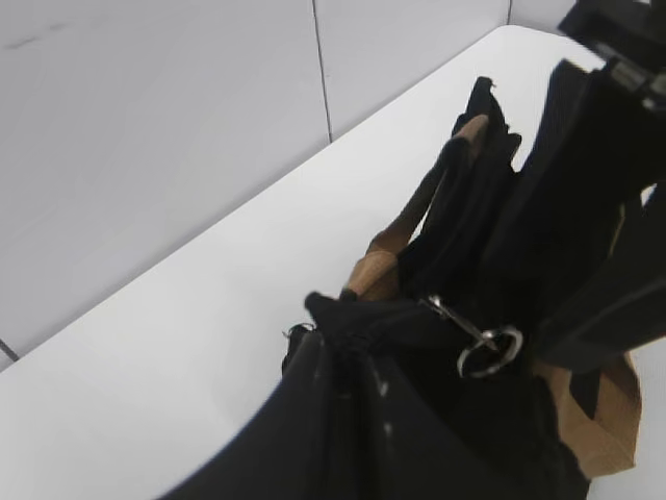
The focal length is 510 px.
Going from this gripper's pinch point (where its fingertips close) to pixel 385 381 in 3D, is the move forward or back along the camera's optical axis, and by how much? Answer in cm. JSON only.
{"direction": "back", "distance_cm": 2.7}

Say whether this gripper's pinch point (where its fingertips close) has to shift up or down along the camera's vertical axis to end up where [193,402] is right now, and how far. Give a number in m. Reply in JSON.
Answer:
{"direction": "down", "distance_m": 0.094}

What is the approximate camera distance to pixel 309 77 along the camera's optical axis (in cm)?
54.1

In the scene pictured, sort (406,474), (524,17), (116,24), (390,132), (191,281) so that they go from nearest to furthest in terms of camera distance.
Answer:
(406,474) < (116,24) < (191,281) < (390,132) < (524,17)

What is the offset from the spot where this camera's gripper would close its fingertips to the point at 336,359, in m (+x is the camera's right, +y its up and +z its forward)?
(-0.002, 0.008, -0.018)

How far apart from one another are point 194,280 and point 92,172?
12.8 centimetres

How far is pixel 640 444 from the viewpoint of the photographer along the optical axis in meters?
0.327

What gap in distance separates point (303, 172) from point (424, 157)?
13.3 centimetres

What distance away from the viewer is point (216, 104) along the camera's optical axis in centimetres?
47.6

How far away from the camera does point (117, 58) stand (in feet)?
1.283

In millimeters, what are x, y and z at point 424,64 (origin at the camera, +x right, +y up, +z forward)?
(114, 222, 665)

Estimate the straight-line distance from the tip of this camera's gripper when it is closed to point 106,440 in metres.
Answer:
0.333

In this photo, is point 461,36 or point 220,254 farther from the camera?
point 461,36

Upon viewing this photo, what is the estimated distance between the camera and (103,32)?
1.234 ft

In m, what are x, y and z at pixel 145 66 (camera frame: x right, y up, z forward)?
(-0.152, 0.135, 0.409)

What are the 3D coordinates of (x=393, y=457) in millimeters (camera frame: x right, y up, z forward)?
(8, -31, 71)

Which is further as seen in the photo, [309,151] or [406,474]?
[309,151]

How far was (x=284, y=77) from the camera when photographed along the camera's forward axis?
51.7cm

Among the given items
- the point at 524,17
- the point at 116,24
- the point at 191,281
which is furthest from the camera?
the point at 524,17

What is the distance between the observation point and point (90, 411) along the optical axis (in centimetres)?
39.8

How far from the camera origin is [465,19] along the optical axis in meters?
0.681

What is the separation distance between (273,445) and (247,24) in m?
0.448

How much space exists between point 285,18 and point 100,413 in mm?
377

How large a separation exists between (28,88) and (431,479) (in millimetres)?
393

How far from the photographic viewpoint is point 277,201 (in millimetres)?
540

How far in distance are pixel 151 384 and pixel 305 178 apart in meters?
0.262

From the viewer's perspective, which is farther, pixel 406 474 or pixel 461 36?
pixel 461 36
